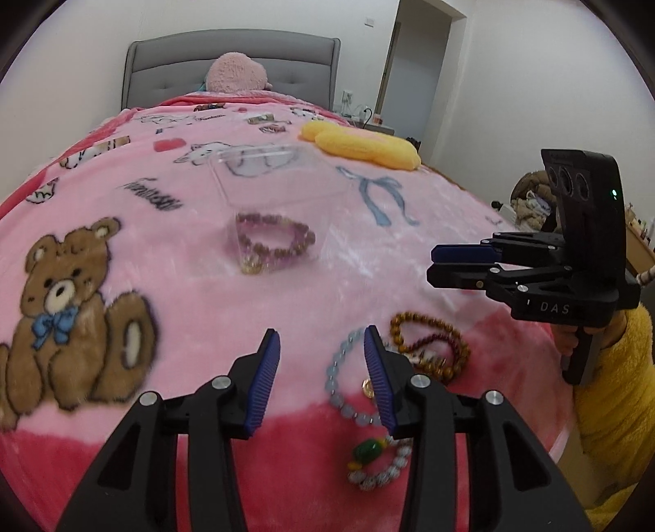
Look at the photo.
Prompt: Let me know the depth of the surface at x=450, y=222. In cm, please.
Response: ~34.2 cm

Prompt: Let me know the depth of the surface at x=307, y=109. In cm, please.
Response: ~121.9 cm

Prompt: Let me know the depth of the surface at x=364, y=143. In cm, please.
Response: ~51.3 cm

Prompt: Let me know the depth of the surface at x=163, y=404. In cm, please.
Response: ~6.3 cm

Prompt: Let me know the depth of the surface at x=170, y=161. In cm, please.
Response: ~36.8 cm

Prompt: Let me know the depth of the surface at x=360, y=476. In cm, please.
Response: ~9.5 cm

